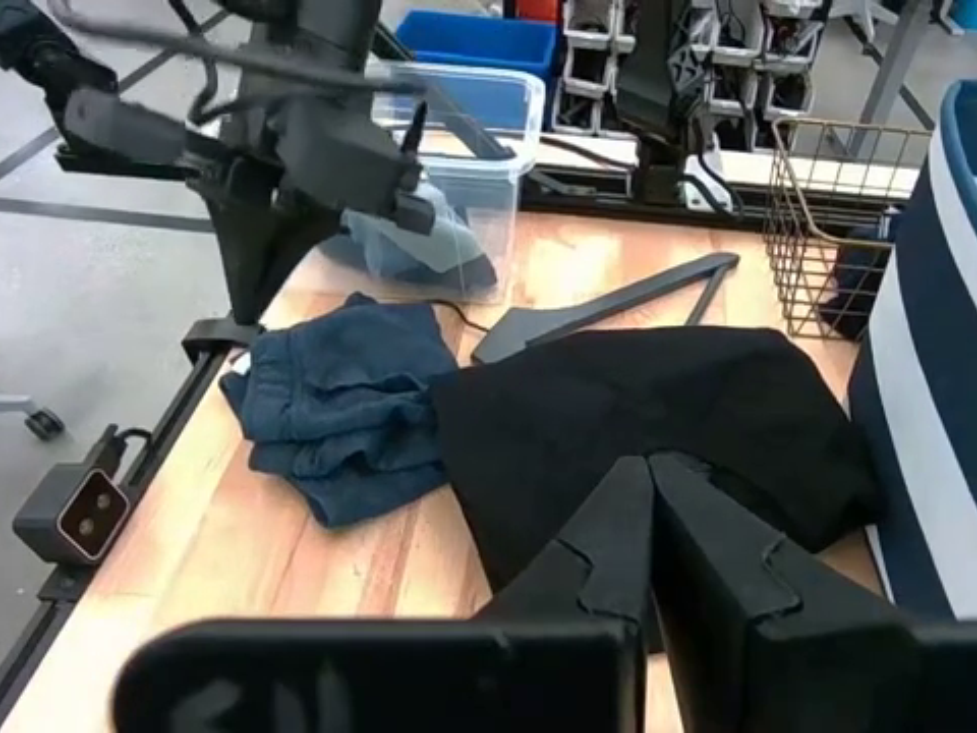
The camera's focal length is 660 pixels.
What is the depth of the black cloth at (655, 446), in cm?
44.1
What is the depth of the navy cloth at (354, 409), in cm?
45.4
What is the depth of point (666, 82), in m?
0.603
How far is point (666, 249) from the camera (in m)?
0.697
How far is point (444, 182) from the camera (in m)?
0.512
